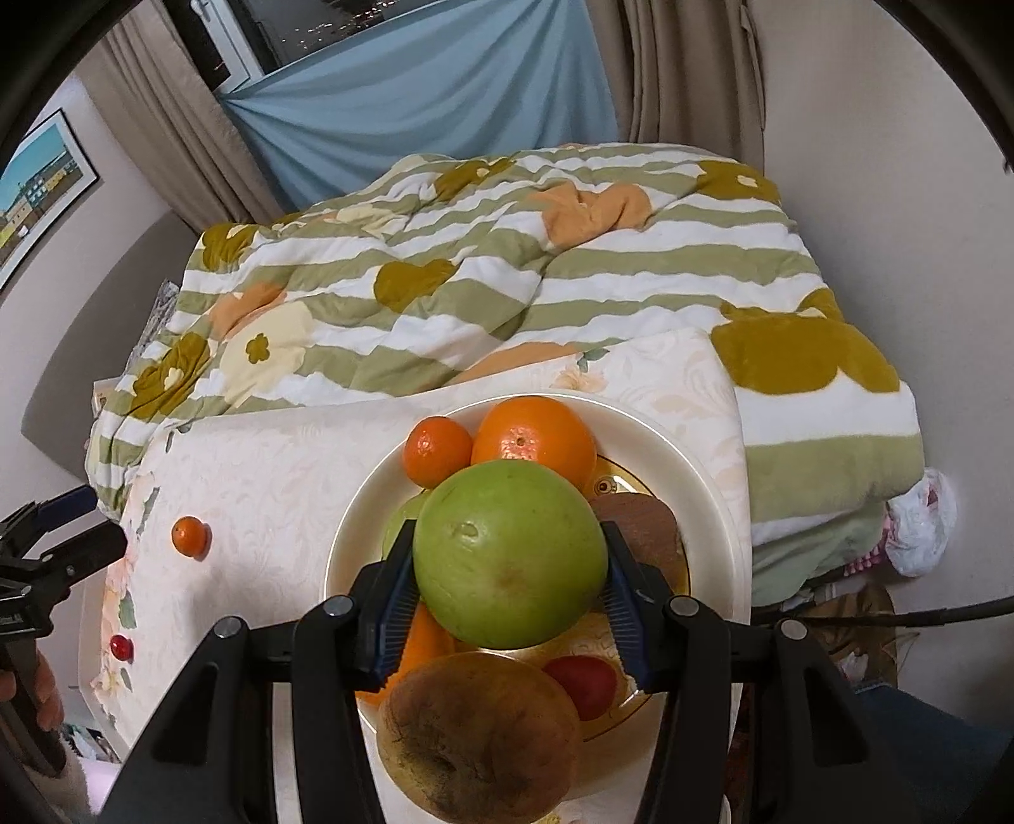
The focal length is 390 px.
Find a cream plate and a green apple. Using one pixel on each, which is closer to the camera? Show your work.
Cream plate: at (632, 442), depth ~ 18.3 cm
Green apple: at (508, 550), depth ~ 8.3 cm
Compare the depths: 8.3 < 18.3
Closer: green apple
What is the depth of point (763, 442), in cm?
30.5
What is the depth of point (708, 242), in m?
0.526
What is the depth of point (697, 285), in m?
0.494
